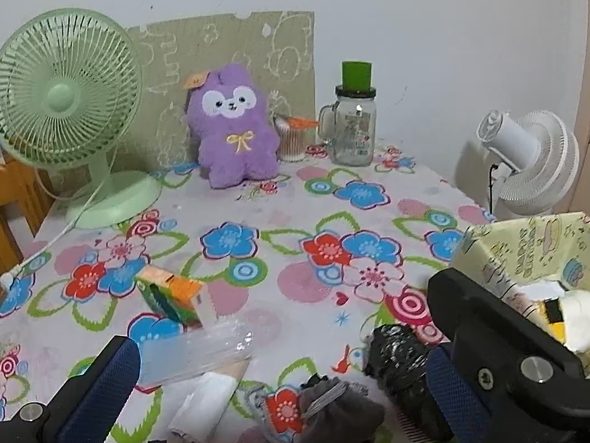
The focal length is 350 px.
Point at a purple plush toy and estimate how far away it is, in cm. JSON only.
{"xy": [225, 112], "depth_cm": 53.0}
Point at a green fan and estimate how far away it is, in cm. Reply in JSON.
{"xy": [63, 82], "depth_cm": 31.8}
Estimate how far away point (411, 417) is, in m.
0.22
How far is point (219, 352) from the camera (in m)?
0.27
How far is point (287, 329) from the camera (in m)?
0.32
